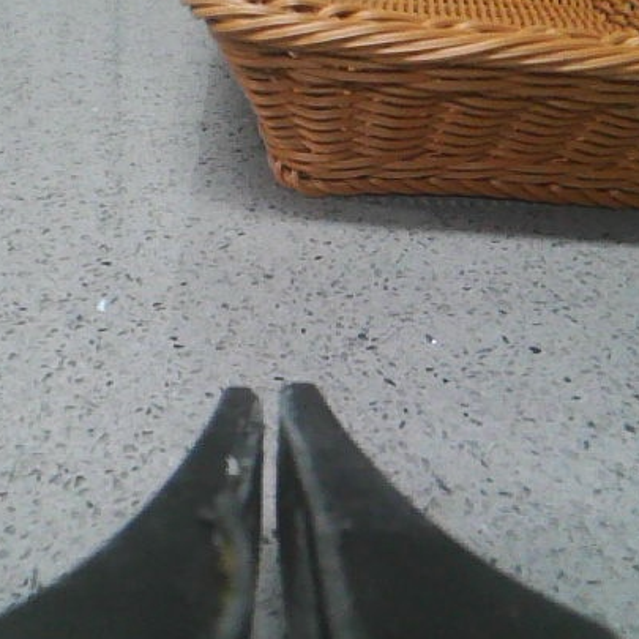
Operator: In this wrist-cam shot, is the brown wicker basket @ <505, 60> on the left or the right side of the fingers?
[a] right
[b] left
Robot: [a]
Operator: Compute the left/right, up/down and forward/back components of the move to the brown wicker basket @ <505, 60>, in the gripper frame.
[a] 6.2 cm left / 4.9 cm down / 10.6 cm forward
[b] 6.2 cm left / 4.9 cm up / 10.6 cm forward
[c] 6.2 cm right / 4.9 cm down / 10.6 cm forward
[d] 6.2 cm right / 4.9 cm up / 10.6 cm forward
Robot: [d]
